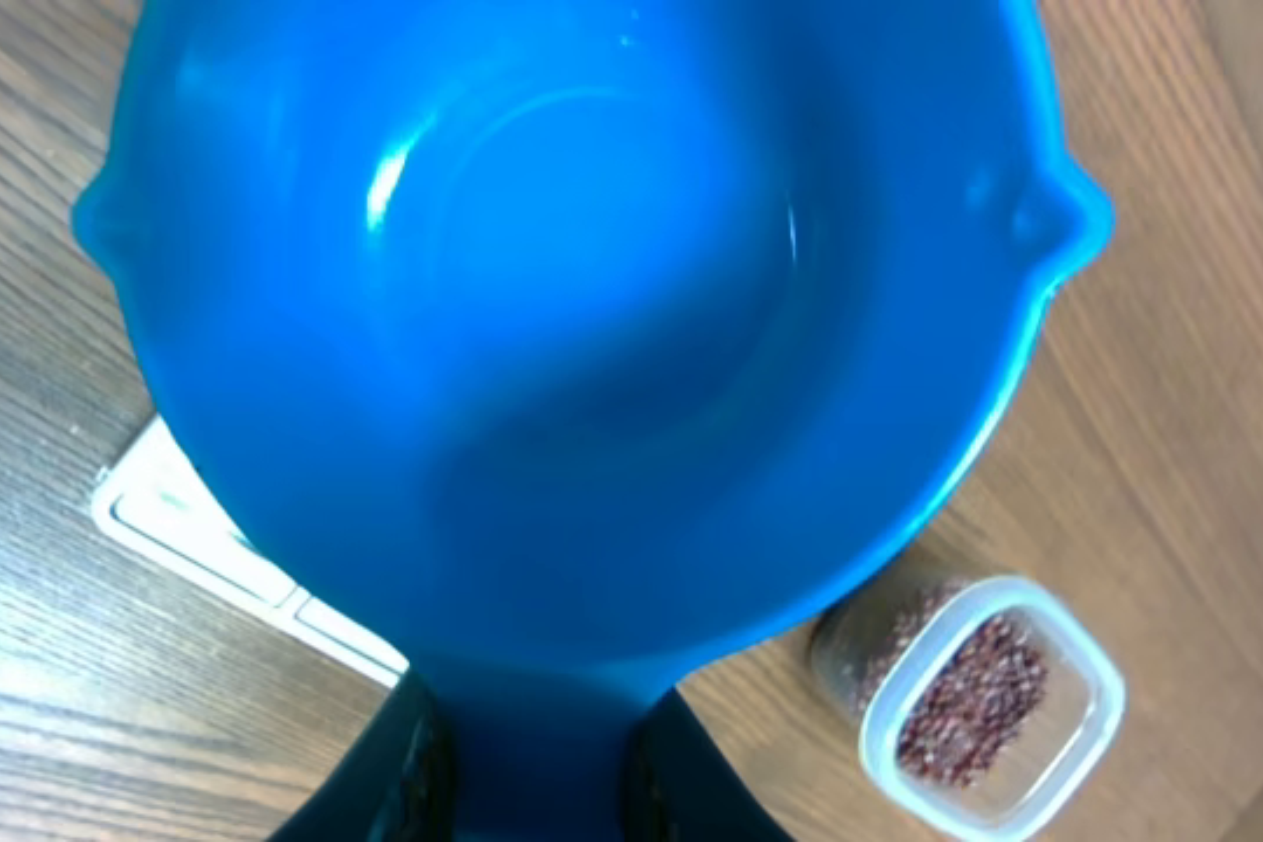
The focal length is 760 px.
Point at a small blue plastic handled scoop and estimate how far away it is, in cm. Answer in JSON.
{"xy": [588, 270], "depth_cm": 11.1}
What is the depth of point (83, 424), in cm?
25.2
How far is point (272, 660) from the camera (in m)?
0.300
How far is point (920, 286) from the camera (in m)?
0.083
